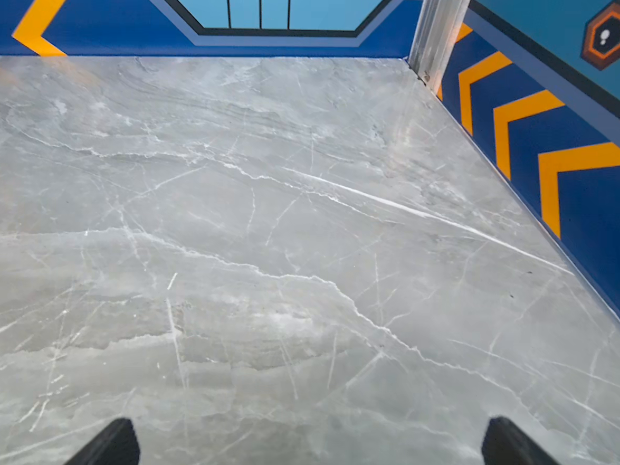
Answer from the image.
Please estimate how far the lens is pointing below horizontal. 47 degrees
